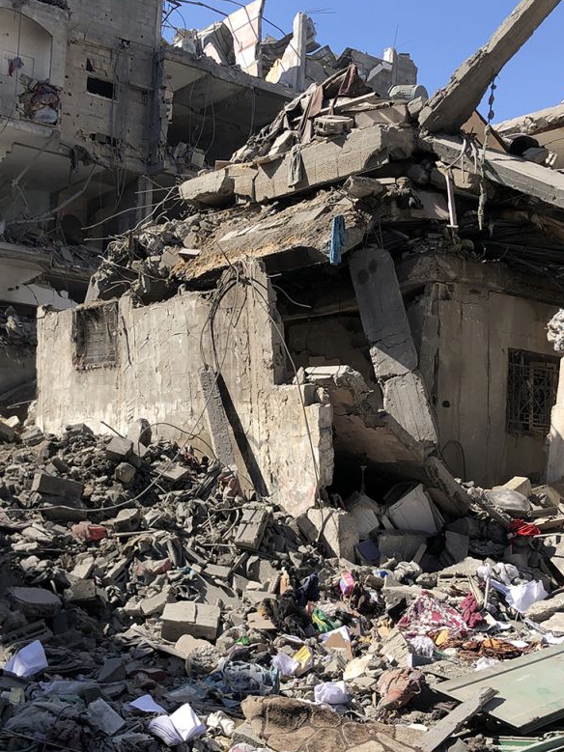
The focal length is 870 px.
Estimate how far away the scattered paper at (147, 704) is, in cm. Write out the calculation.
Edges: (130, 701), (165, 712)
Physical size ≈ 22.7 cm
Size in pixels = √((165 − 130)² + (712 − 701)²) = 37 px
Distance from the camera = focal length × physical size ÷ size in pixels = 870 × 22.7 ÷ 37 = 533.8 cm
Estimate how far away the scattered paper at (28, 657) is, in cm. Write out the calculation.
Edges: (4, 672), (44, 648)
Physical size ≈ 32.2 cm
Size in pixels = √((44 − 4)² + (672 − 648)²) = 47 px
Distance from the camera = focal length × physical size ÷ size in pixels = 870 × 32.2 ÷ 47 = 596.0 cm
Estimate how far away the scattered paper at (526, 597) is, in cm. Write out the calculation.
Edges: (511, 608), (542, 582)
Physical size ≈ 33.9 cm
Size in pixels = √((542 − 511)² + (608 − 582)²) = 40 px
Distance from the camera = focal length × physical size ÷ size in pixels = 870 × 33.9 ÷ 40 = 737.3 cm
